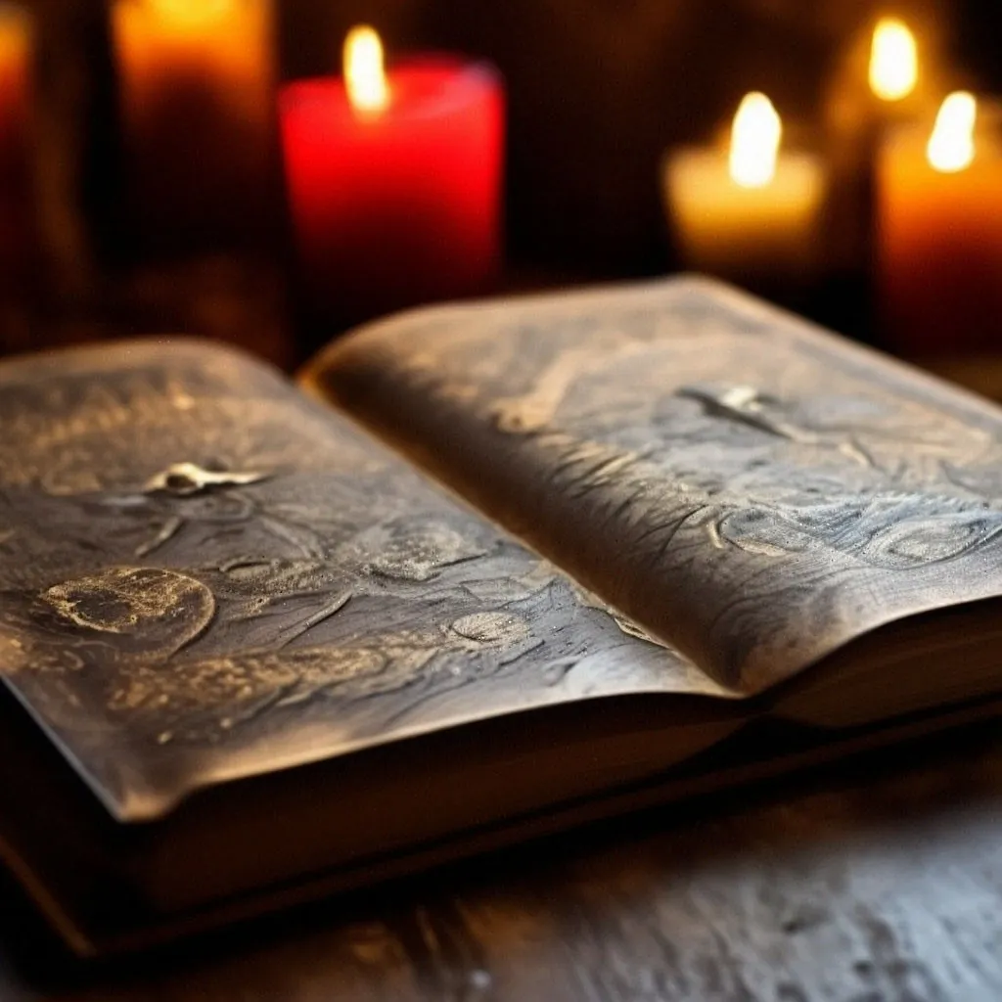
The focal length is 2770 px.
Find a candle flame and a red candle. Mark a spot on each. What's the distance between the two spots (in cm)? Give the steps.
Candle flame: pixel (754, 141), depth ≈ 97.3 cm
Red candle: pixel (393, 179), depth ≈ 94.6 cm
Gap in the image plane ≈ 12.7 cm
Depth gap = 97.3 - 94.6 = 2.7 cm
Total distance = sqrt(gap in the image plane^2 + depth gap^2) = sqrt(12.7^2 + 2.7^2) = 13.0 cm
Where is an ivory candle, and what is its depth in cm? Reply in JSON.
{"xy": [748, 202], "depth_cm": 97.5}
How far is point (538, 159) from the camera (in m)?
1.101
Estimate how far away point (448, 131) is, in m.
0.945
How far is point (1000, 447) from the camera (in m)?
0.757
